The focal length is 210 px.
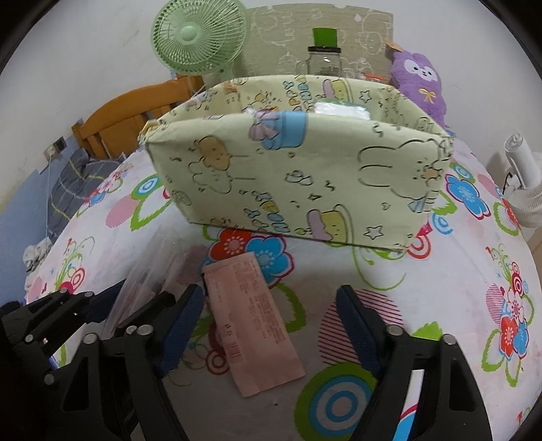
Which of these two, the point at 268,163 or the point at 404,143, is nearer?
the point at 404,143

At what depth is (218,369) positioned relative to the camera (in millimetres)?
104

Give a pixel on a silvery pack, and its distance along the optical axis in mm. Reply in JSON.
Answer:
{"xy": [340, 109], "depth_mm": 149}

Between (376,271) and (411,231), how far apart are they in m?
0.039

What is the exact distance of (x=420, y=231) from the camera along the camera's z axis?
0.489ft

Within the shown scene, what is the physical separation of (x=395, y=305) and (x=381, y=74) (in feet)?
1.867

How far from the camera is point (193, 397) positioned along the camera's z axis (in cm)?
9.2

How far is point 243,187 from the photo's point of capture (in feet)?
0.411

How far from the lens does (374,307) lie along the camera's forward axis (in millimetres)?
118

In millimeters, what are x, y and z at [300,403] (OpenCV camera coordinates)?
(18, 95, 86)

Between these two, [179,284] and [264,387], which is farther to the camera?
[179,284]

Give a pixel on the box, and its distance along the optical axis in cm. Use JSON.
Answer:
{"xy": [294, 183], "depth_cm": 11.4}

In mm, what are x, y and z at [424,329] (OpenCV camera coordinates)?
(104, 65, 99)

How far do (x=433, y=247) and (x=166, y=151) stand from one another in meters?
0.216

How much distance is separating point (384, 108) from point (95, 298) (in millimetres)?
305

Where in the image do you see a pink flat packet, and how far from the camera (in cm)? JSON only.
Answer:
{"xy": [252, 322], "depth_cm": 11.6}

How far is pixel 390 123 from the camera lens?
0.508ft

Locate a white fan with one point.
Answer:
(523,183)

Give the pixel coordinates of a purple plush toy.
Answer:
[420, 81]

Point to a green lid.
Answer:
(325, 38)

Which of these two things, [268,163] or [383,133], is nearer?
[383,133]

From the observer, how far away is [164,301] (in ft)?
0.397

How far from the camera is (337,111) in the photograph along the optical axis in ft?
0.487
